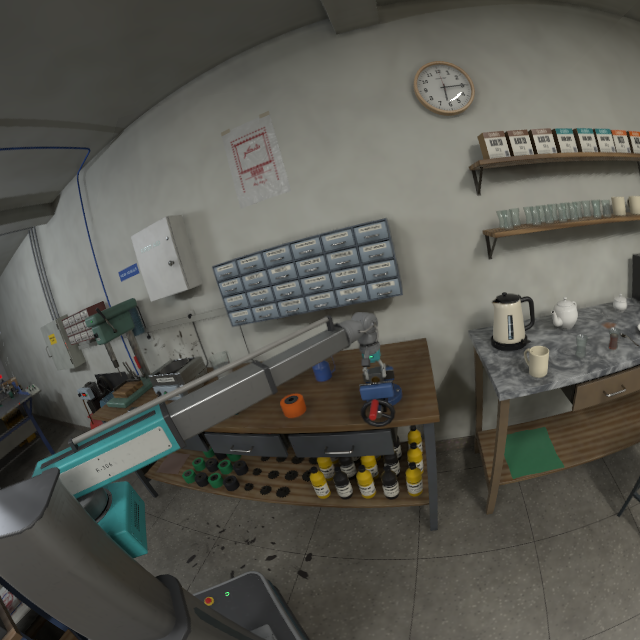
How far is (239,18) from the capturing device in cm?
87.5

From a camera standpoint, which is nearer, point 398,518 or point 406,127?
point 406,127

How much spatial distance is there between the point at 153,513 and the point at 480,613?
2.21 metres

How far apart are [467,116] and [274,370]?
1.43 metres

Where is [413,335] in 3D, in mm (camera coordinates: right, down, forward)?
(501, 83, 1545)

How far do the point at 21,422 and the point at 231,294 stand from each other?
3820 millimetres

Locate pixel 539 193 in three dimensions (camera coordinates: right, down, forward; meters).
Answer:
(1.095, -0.631, 1.112)

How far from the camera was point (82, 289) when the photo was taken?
2137 mm

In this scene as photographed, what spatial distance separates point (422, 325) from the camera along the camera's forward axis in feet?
4.96

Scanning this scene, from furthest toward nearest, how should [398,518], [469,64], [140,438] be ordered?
1. [398,518]
2. [469,64]
3. [140,438]

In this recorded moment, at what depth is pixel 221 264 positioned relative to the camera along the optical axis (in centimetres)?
155.3

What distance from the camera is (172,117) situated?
141.6 centimetres

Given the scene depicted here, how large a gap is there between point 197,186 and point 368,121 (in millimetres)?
1031

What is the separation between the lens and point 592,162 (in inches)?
37.11

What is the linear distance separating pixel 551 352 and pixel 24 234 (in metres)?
4.70

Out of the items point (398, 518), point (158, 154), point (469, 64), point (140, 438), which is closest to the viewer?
point (140, 438)

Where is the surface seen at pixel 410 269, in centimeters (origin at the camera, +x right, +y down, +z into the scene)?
(45.2, -25.2, 143.0)

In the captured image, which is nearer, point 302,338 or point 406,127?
point 406,127

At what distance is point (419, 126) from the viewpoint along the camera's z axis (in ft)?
3.83

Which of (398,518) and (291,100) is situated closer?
(291,100)

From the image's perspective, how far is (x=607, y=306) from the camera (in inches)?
43.65

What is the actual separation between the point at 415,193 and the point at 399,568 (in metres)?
1.83

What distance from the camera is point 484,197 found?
47.56 inches
